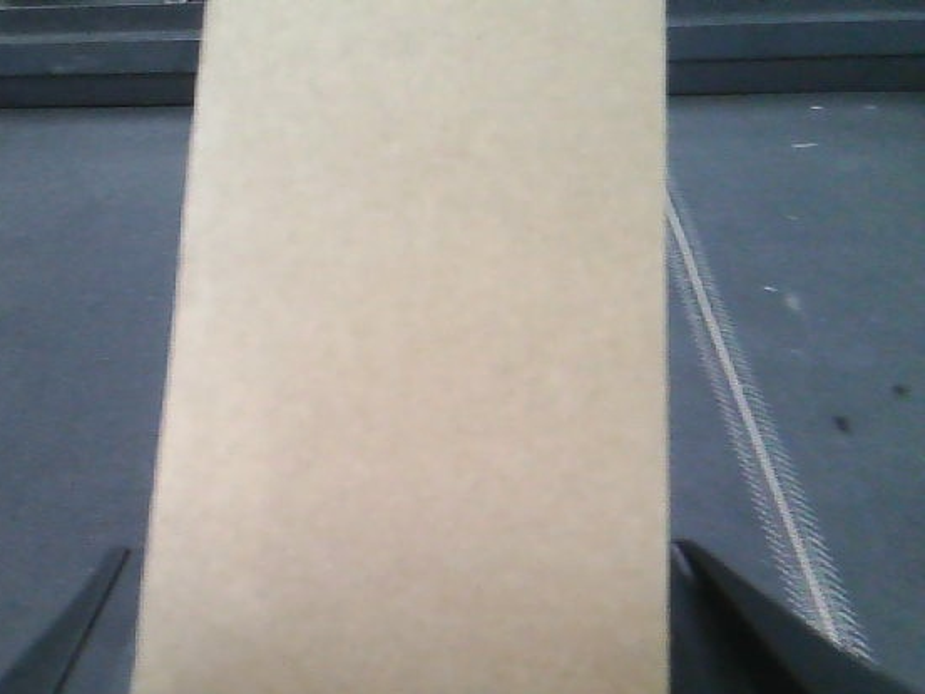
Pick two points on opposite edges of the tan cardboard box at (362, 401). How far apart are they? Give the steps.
Actual size ≈ 5.0 cm
Edge pixels: (164, 401), (666, 401)
Size in the image = 666 - 164 = 502 px
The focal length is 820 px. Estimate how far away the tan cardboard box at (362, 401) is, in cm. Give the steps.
Depth = focal length · actual size / size in the image = 820 · 5.0 / 502 = 8.2 cm
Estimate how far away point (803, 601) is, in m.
0.408
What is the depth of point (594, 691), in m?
0.077
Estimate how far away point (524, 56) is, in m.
0.089
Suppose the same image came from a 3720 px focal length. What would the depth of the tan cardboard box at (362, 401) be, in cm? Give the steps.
Depth = focal length · actual size / size in the image = 3720 · 5.0 / 502 = 37.1 cm
